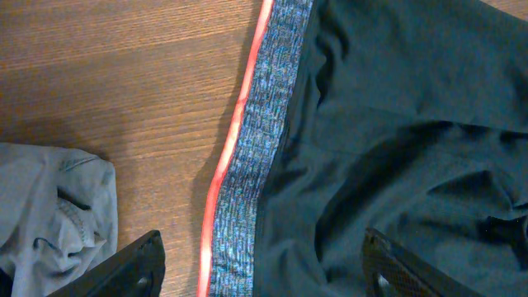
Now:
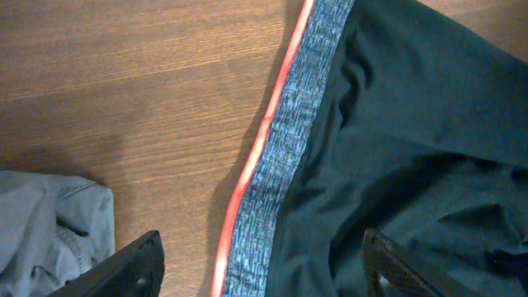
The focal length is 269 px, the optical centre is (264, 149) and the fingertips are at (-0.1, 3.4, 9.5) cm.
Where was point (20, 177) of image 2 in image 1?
[19, 149]
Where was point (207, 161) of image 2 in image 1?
[211, 136]
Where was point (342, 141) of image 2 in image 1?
[321, 118]
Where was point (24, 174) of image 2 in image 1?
[23, 146]
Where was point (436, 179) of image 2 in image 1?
[422, 150]
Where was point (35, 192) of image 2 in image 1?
[35, 165]
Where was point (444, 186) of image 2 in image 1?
[431, 157]
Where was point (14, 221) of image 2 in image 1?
[14, 193]
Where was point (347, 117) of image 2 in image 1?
[325, 92]
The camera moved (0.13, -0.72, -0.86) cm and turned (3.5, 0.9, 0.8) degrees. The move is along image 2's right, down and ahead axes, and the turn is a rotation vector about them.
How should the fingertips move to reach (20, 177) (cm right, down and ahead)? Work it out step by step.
In image 1: (19, 149)
Lens distortion: small
With the camera's turn undone = (19, 149) rotated by (-3.5, -0.9, -0.8) degrees = (11, 169)
Disparity in x = 11 - 20 = -9 px, too small to triangulate
Estimated depth ≈ 20.6 cm
Right of the camera ≈ -19.0 cm
Down from the camera ≈ 2.2 cm
From the fingertips = (right, down, depth) - fingertips = (-19.0, 2.2, 20.6) - (-0.1, 3.4, 9.5) = (-18.9, -1.2, 11.1) cm
Would closing now pinch that exact spot? no
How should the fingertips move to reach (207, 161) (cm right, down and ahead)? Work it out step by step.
In image 1: (211, 136)
Lens distortion: small
With the camera's turn undone = (211, 136) rotated by (-3.5, -0.9, -0.8) degrees = (207, 153)
Disparity in y = 153 - 161 = -8 px, too small to triangulate
Estimated depth ≈ 24.6 cm
Right of the camera = (x - centre x) · depth / focal length = (207 - 264) · 24.6 / 269 = -5.2 cm
Down from the camera = (y - centre y) · depth / focal length = (161 - 149) · 24.6 / 269 = 1.1 cm
From the fingertips = (right, down, depth) - fingertips = (-5.2, 1.1, 24.6) - (-0.1, 3.4, 9.5) = (-5.1, -2.3, 15.1) cm
Would closing now pinch that exact spot? no
